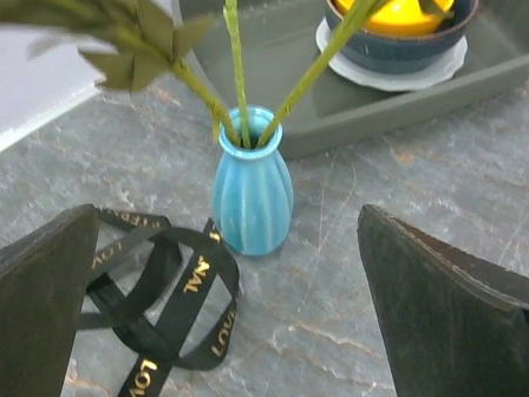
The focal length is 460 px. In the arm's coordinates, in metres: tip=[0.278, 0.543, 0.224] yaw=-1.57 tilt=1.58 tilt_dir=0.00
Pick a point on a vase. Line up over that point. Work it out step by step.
Vase: pixel (252, 197)
Going straight down, the gripper lands at: (247, 386)
Offset right in the picture ≈ 0.008 m
Offset up in the picture ≈ 0.087 m
Picture right, in the arm's axes = (cos(yaw), sin(yaw)) = (cos(-1.57), sin(-1.57)) = (0.001, -1.000)
Picture up, in the arm's axes = (-sin(yaw), cos(yaw)) = (1.000, 0.001)
Move = offset right × picture right + offset up × picture up = 0.008 × (0.001, -1.000) + 0.087 × (1.000, 0.001) = (0.087, -0.008) m
Target = tip + move = (0.278, 0.543) + (0.087, -0.008) = (0.365, 0.535) m
Distance to move = √(0.087² + (-0.008)²) = 0.087 m
Lined up before the move (within 0.02 m)? 0.087 ≥ 0.02, so no
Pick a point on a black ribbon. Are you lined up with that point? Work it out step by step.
Black ribbon: pixel (157, 343)
Going straight down, the gripper lands at: (247, 386)
Offset right in the picture ≈ -0.062 m
Offset up in the picture ≈ 0.028 m
Picture right, in the arm's axes = (cos(yaw), sin(yaw)) = (cos(-1.57), sin(-1.57)) = (0.001, -1.000)
Picture up, in the arm's axes = (-sin(yaw), cos(yaw)) = (1.000, 0.001)
Move = offset right × picture right + offset up × picture up = -0.062 × (0.001, -1.000) + 0.028 × (1.000, 0.001) = (0.028, 0.062) m
Target = tip + move = (0.278, 0.543) + (0.028, 0.062) = (0.306, 0.605) m
Distance to move = √(0.028² + 0.062²) = 0.068 m
Lined up (within 0.02 m)? 0.068 ≥ 0.02, so no
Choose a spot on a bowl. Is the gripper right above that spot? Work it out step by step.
Bowl: pixel (402, 18)
Going straight down, the gripper lands at: (247, 386)
Offset right in the picture ≈ 0.149 m
Offset up in the picture ≈ 0.275 m
Picture right, in the arm's axes = (cos(yaw), sin(yaw)) = (cos(-1.57), sin(-1.57)) = (0.001, -1.000)
Picture up, in the arm's axes = (-sin(yaw), cos(yaw)) = (1.000, 0.001)
Move = offset right × picture right + offset up × picture up = 0.149 × (0.001, -1.000) + 0.275 × (1.000, 0.001) = (0.275, -0.149) m
Target = tip + move = (0.278, 0.543) + (0.275, -0.149) = (0.553, 0.394) m
Distance to move = √(0.275² + (-0.149)²) = 0.313 m
Lined up (within 0.02 m)? 0.313 ≥ 0.02, so no
